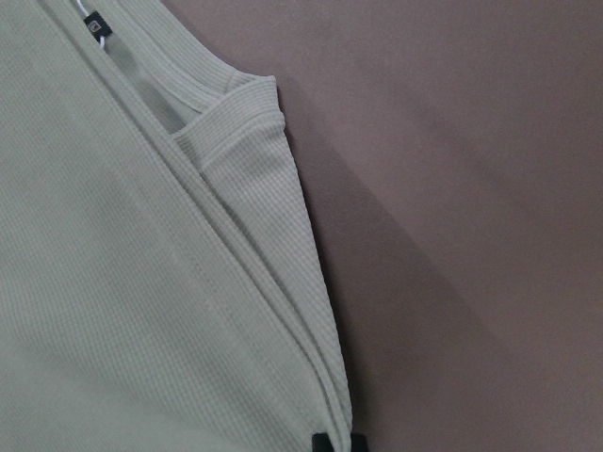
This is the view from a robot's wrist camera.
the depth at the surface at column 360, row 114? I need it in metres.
About 0.188 metres.
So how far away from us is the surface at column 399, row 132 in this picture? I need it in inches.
About 7.3 inches.
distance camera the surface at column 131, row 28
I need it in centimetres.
About 20.7 centimetres.
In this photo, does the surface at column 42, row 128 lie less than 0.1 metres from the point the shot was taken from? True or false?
False.
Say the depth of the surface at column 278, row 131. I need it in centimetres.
About 19.2 centimetres.
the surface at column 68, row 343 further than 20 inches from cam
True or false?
False.
